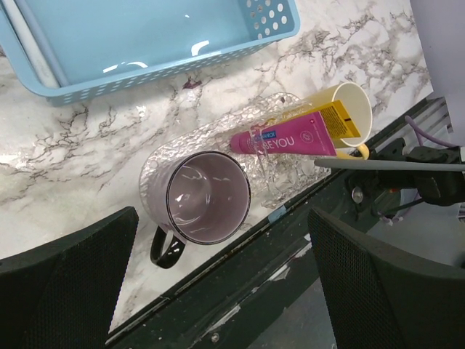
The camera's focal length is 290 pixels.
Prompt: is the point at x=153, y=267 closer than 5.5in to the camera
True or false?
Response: false

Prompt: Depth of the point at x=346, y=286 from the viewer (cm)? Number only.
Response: 9.9

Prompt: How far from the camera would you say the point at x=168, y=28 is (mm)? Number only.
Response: 341

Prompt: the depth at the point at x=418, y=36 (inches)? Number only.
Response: 25.4

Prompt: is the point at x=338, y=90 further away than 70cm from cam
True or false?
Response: false

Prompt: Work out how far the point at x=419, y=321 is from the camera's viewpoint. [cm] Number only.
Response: 6.1

